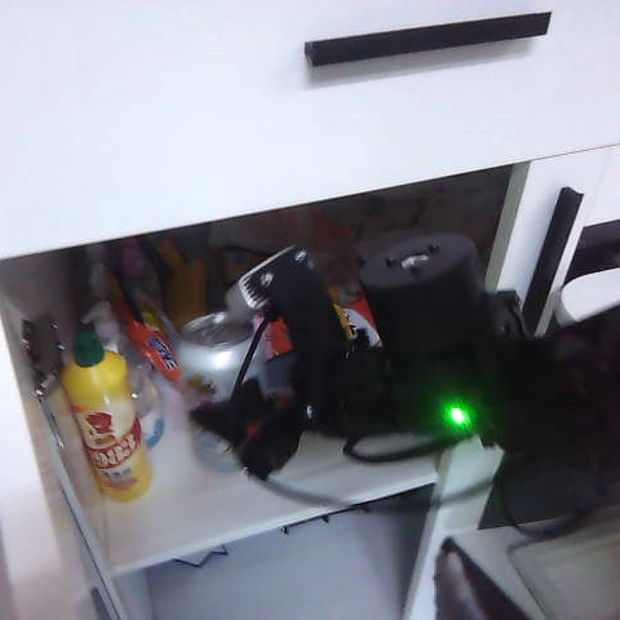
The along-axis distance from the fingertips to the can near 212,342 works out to 28.1 centimetres.
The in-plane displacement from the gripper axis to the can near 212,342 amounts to 2.4 centimetres to the left and 13.7 centimetres down.
